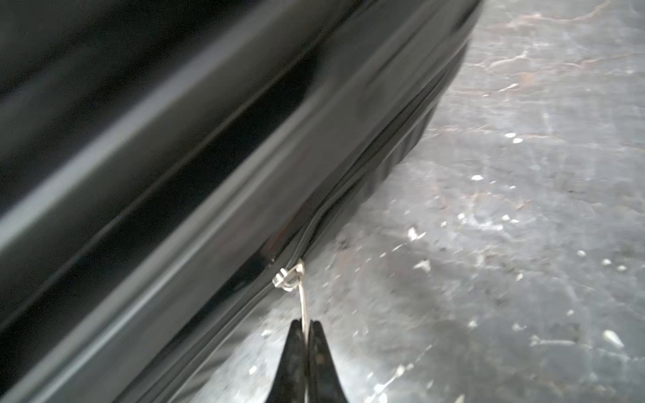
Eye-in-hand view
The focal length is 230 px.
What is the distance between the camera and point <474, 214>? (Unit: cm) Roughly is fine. Roughly 19 centimetres.
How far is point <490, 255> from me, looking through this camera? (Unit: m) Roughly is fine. It's about 0.17 metres away.
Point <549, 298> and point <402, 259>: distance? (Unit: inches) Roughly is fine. I get 4 inches.
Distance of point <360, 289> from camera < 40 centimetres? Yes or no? Yes
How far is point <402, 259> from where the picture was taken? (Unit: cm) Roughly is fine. About 18 centimetres from the camera.
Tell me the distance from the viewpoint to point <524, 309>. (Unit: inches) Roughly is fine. I'd say 6 inches.
